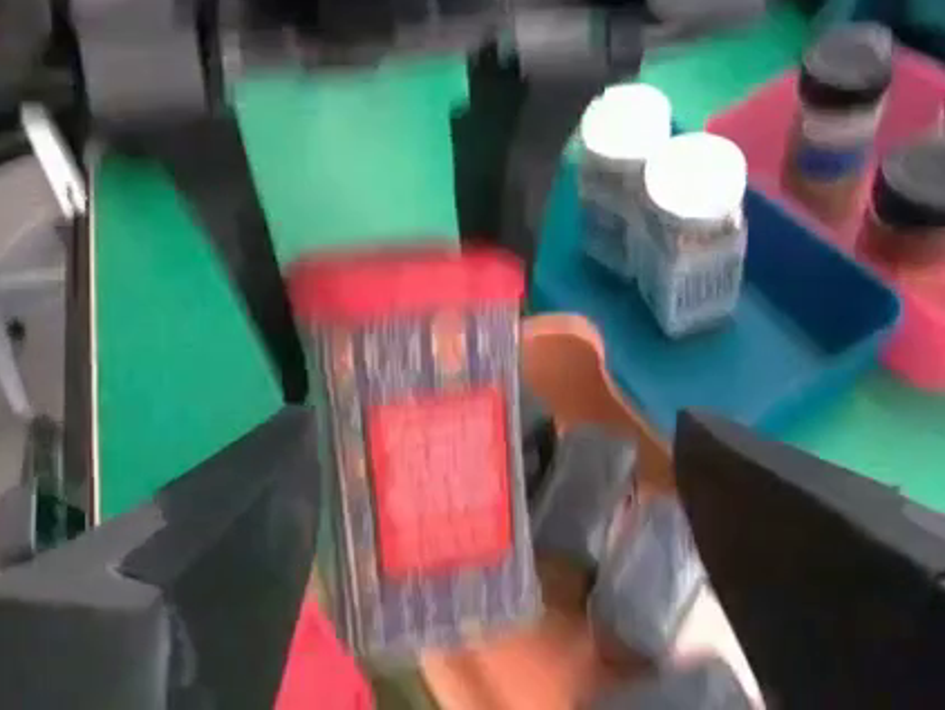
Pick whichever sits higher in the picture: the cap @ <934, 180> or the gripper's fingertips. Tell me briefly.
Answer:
The cap @ <934, 180> is higher in the picture.
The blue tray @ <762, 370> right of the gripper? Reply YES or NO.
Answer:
YES
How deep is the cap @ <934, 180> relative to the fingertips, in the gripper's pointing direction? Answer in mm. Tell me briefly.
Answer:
About 219 mm.
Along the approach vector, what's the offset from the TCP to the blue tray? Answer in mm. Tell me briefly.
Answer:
The blue tray is 259 mm ahead.
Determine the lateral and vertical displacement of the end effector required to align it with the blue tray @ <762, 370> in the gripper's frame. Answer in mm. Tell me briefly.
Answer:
You'd move 167 mm right and 112 mm down.
